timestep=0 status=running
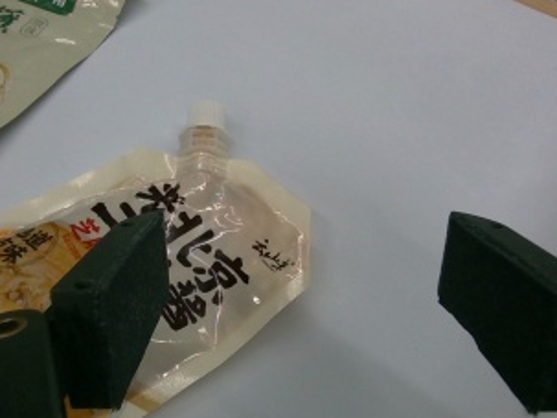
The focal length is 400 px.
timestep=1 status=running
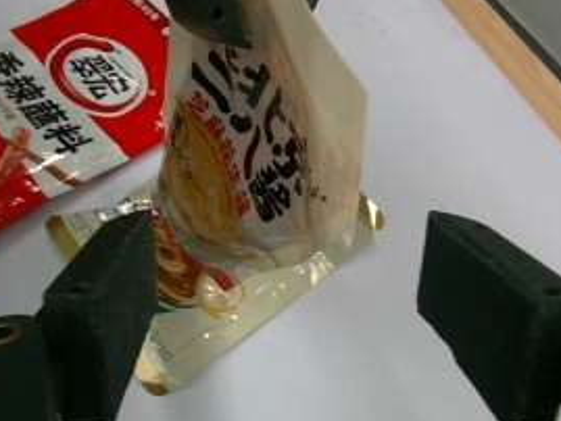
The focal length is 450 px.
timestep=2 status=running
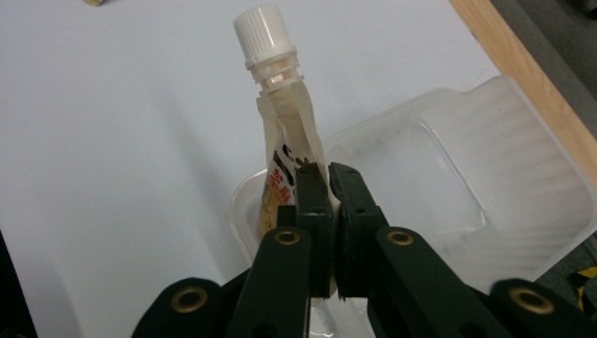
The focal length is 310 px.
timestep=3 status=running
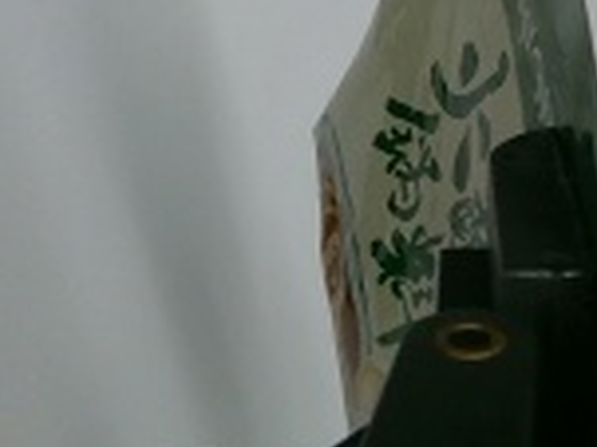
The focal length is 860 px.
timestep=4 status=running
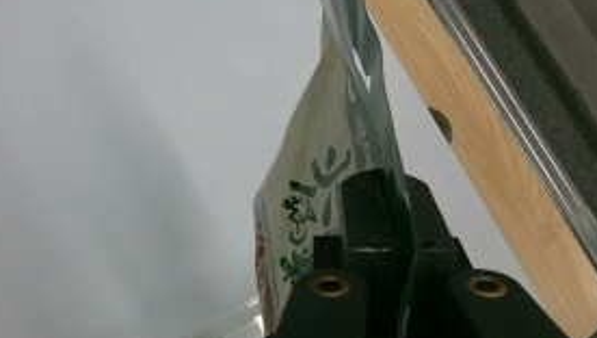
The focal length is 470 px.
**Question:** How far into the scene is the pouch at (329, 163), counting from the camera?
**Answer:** approximately 14.8 centimeters

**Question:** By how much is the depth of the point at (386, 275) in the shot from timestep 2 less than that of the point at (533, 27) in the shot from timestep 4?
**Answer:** 128.3 centimeters

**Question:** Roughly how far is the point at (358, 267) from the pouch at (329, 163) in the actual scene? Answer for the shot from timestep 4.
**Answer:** approximately 6.9 centimeters

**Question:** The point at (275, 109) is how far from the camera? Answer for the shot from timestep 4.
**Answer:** approximately 40.2 centimeters

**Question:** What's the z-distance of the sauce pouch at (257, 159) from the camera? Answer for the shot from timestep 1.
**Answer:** approximately 13.7 centimeters

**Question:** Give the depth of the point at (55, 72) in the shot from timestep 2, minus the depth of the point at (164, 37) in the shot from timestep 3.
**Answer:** -10.1 centimeters

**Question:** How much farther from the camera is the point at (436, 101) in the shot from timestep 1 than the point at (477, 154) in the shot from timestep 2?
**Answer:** 11.5 centimeters

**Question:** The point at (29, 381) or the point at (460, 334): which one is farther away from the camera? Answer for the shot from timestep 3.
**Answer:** the point at (29, 381)

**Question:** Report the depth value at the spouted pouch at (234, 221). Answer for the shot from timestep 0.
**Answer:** approximately 16.0 centimeters

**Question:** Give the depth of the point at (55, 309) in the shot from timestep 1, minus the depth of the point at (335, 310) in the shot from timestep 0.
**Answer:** -8.7 centimeters

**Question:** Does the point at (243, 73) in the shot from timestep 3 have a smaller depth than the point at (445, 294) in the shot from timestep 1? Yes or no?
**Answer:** no

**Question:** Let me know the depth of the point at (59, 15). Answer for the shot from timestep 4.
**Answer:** approximately 38.7 centimeters

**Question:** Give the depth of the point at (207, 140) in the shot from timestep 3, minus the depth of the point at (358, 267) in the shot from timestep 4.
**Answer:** 27.9 centimeters

